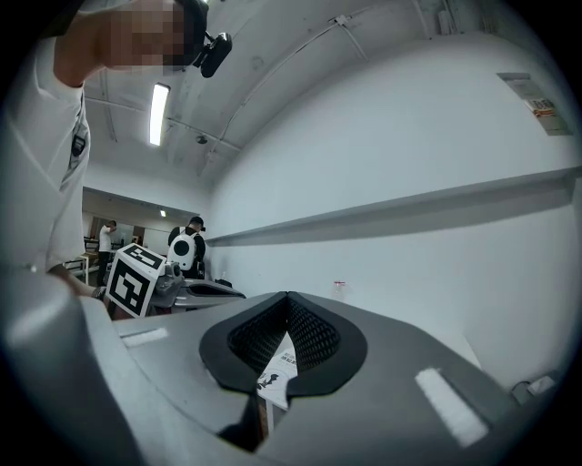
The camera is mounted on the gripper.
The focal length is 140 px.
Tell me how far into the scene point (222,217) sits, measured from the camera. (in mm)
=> 2124 millimetres
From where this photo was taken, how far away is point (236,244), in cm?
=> 190.0 centimetres
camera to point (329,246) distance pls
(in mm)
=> 914 millimetres
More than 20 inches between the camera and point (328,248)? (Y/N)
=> Y
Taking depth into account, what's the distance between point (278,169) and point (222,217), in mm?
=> 1414 millimetres
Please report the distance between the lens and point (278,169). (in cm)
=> 122.3 centimetres
